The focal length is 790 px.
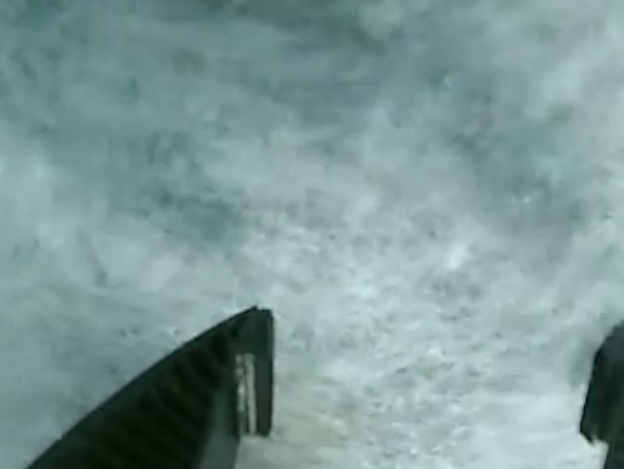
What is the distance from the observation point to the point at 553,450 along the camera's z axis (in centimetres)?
14.9

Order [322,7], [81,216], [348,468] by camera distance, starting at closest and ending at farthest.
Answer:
1. [322,7]
2. [81,216]
3. [348,468]

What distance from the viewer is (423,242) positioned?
0.416 ft

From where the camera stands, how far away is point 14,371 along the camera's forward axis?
14.7cm

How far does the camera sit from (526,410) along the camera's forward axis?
0.474 feet

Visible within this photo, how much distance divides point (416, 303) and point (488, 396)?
0.080ft

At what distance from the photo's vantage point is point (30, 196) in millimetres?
127

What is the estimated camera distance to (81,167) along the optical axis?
0.123 m

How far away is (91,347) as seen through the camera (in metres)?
0.143

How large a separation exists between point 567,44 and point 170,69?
56mm

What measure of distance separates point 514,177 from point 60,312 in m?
0.080

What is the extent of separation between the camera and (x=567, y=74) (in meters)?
0.110

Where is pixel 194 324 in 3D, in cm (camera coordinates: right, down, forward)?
(-2.0, 1.6, 13.9)

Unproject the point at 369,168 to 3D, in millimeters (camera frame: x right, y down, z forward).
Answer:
(9, -10, 120)

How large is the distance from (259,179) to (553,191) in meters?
0.045

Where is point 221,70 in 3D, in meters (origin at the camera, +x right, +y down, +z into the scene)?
(-0.013, -0.024, 0.113)

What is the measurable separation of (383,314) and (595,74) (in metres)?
0.052

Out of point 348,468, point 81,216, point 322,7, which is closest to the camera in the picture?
point 322,7

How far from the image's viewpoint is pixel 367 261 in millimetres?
129

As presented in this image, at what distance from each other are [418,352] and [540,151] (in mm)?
43

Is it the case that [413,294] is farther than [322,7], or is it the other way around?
[413,294]

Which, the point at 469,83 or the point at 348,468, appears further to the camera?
the point at 348,468
